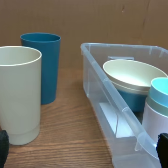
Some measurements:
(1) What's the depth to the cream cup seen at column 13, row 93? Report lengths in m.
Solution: Roughly 0.219 m.
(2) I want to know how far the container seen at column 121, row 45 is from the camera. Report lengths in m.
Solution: 0.475 m, roughly.
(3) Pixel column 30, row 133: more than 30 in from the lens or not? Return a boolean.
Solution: False
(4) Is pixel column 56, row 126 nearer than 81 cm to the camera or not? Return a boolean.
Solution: True
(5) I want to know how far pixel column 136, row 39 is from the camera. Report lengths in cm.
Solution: Close to 62.3 cm.
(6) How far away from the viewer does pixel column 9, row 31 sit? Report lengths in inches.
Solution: The depth is 20.6 in.
